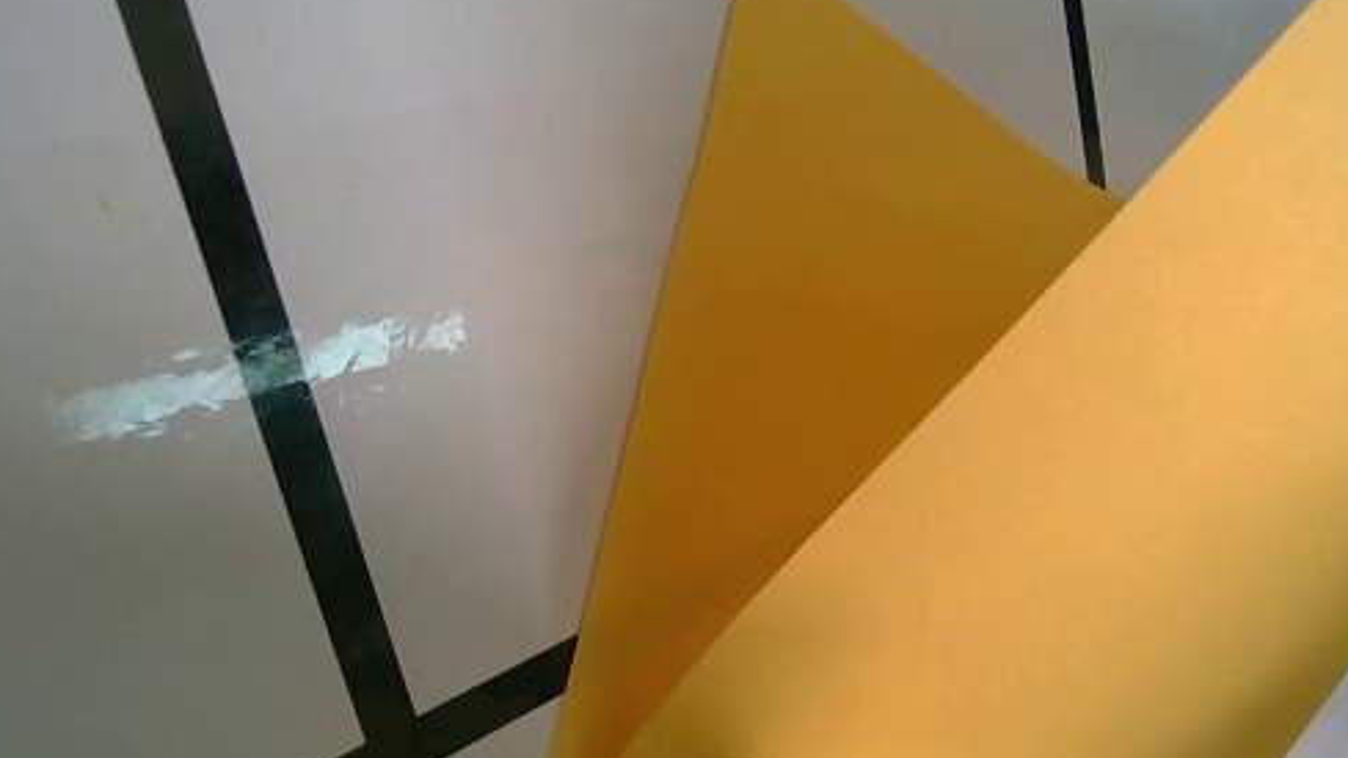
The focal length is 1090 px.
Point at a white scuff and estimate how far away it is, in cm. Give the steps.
Position in the image: (136, 409)
Edge pixels: (67, 428), (464, 322)
Size in the image = √((464 − 67)² + (428 − 322)²) = 411 px
True size ≈ 2.6 cm
Depth = focal length × true size ÷ size in the image = 1090 × 2.6 ÷ 411 = 6.9 cm
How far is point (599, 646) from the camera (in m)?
0.088
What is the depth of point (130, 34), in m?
0.064
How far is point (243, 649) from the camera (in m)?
0.070
